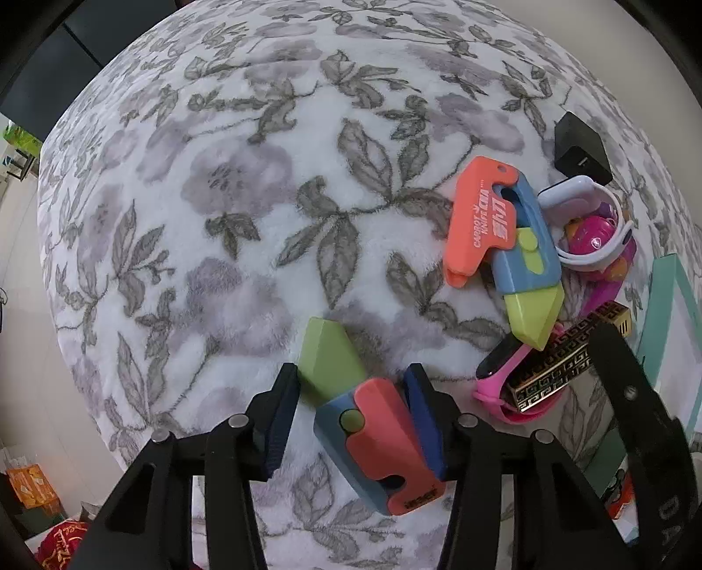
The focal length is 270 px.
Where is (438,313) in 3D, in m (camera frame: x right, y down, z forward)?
(0.043, 0.006, 0.126)

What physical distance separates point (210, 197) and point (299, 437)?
0.14m

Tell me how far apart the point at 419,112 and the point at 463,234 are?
9.6 cm

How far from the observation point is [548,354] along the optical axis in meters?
0.10

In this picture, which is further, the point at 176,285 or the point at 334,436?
the point at 176,285

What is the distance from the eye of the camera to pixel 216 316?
0.13 meters

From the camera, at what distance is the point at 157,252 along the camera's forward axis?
0.13 meters

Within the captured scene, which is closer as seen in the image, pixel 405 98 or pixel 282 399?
pixel 282 399

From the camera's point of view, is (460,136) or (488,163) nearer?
(488,163)

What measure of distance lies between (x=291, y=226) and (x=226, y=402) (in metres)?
0.10

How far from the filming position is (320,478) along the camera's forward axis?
0.12m

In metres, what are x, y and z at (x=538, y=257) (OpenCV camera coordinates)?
(0.088, -0.021, 0.103)

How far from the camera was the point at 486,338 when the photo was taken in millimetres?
124

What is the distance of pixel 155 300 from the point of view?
0.13 m

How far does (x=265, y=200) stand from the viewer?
0.437 ft

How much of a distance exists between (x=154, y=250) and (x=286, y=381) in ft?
0.39

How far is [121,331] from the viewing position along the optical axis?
0.424ft
